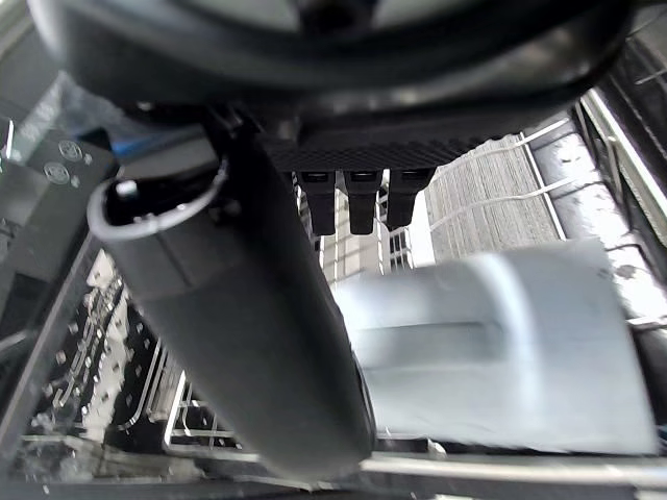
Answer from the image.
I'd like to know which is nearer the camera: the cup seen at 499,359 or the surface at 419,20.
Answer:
The closer one is the surface at 419,20.
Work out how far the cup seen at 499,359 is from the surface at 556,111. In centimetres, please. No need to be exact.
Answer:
About 12 cm, straight-line.
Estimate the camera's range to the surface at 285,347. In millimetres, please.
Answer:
Estimated at 62 mm.
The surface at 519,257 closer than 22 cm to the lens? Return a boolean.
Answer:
true
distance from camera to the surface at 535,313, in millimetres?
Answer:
140 mm.
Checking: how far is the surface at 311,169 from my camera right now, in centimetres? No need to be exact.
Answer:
That's 9 cm.
